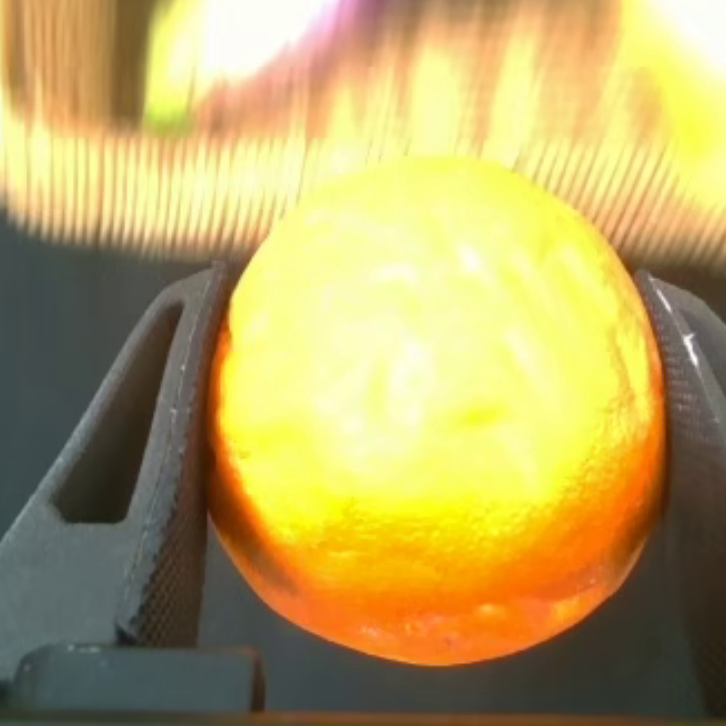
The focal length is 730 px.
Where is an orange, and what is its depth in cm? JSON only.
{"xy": [437, 395], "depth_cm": 9.0}
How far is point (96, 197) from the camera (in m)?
0.181
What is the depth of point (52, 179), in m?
0.180
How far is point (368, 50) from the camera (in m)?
0.228
